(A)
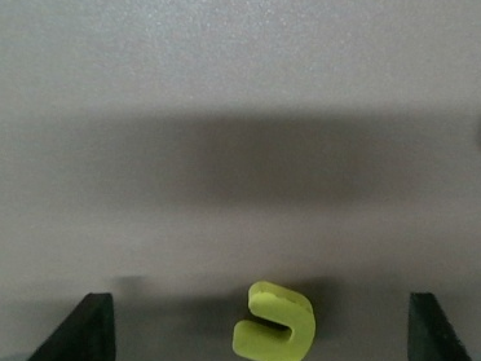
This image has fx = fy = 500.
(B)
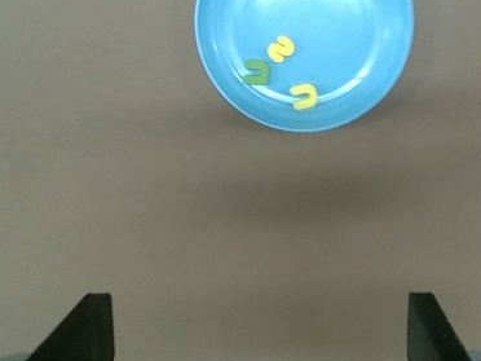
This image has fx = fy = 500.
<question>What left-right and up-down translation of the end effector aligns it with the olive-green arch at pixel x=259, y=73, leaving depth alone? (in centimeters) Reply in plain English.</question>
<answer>The offset is 2.3cm left and 7.4cm up.</answer>
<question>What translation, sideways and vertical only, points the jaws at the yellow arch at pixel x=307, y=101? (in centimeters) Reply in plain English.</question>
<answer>That's 2.3cm right and 4.6cm up.</answer>
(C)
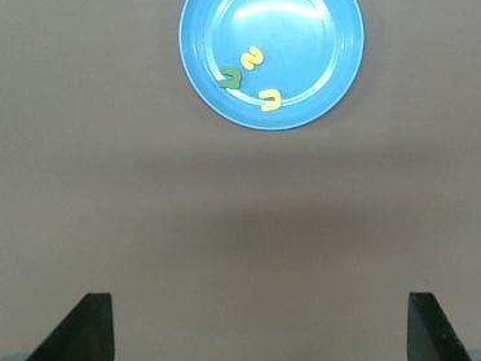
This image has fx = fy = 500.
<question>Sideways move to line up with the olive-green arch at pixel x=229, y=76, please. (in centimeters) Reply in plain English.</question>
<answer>Roughly 6.1cm left for the olive-green arch at pixel x=229, y=76.</answer>
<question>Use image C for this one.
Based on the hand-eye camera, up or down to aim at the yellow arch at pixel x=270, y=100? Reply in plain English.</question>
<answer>Up, in the camera frame.</answer>
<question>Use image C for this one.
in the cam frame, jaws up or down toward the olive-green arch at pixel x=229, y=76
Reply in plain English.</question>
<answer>It's up.</answer>
